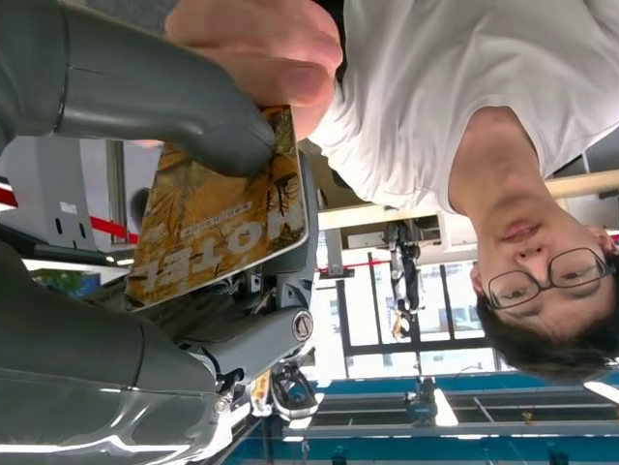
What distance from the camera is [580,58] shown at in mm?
626

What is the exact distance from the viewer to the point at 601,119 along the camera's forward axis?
65.1cm

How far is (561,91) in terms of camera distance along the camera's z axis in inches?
24.96

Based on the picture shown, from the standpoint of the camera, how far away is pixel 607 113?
64.7 cm

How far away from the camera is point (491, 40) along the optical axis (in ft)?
2.06

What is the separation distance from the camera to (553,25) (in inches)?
24.64

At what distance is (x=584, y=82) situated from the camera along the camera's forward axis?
2.070ft
